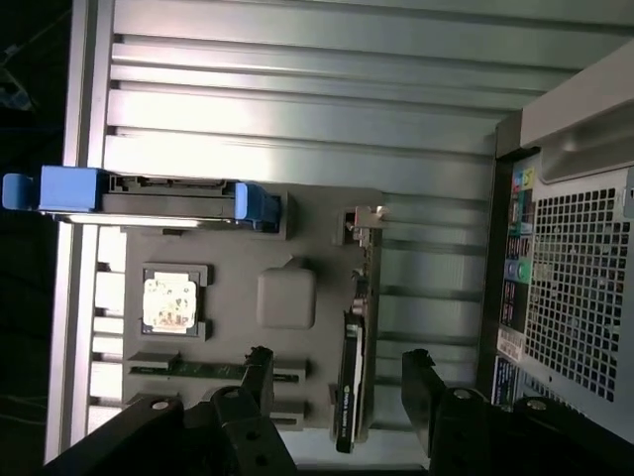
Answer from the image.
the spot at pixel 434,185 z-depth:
13.2in
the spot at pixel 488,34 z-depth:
12.9in
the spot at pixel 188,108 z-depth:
13.3in
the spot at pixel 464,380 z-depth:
13.3in
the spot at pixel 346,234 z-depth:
11.7in
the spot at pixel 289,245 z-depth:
13.2in
